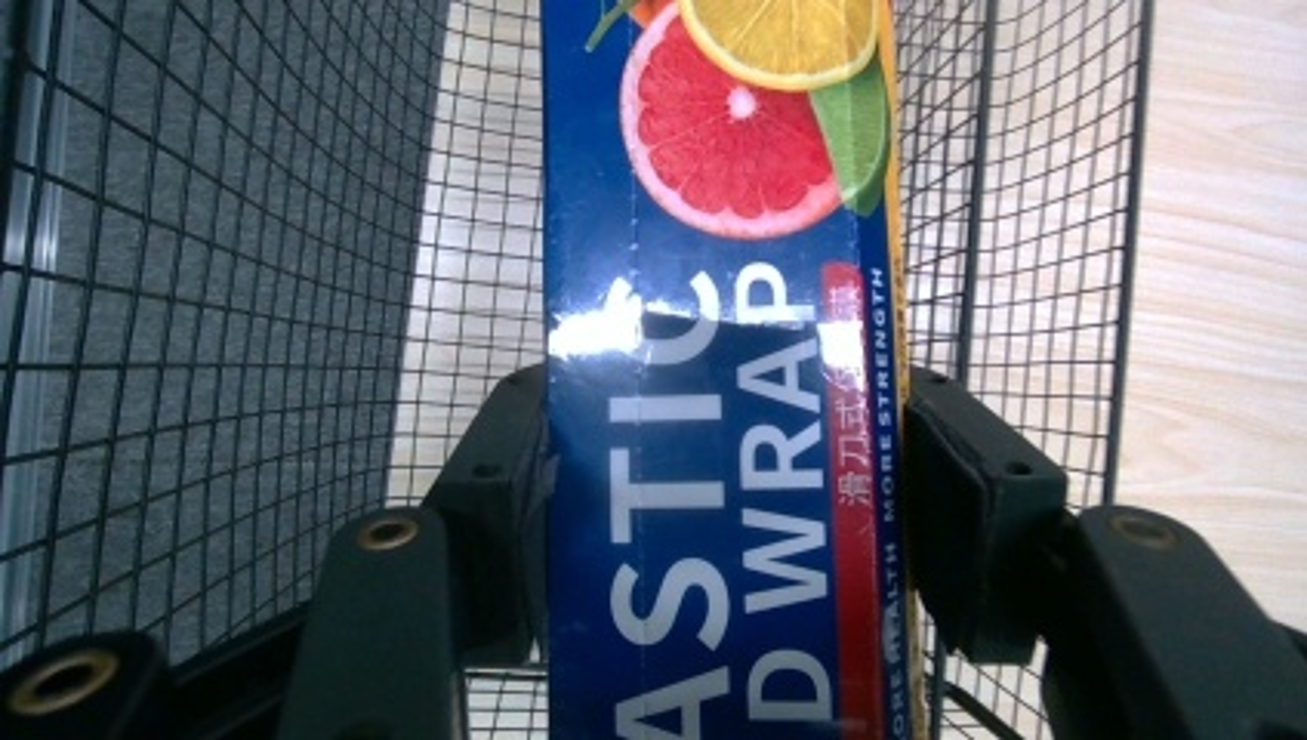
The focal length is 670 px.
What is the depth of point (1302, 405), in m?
0.357
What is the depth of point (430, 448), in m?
0.304
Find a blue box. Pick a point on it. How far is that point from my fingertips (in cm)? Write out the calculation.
Where the fingertips would meet: at (714, 408), depth ≈ 11.2 cm
Blue box: at (716, 383), depth ≈ 8.2 cm
Forward = object depth − fingertip depth = 8.2 − 11.2 = -3.0 cm
Right of the fingertips ≈ -0.3 cm
Down from the fingertips ≈ -0.5 cm
Distance = √(forward² + right² + down²) = √((-3.0)² + (-0.3)² + (-0.5)²) = 3.1 cm
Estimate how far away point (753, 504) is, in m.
0.081
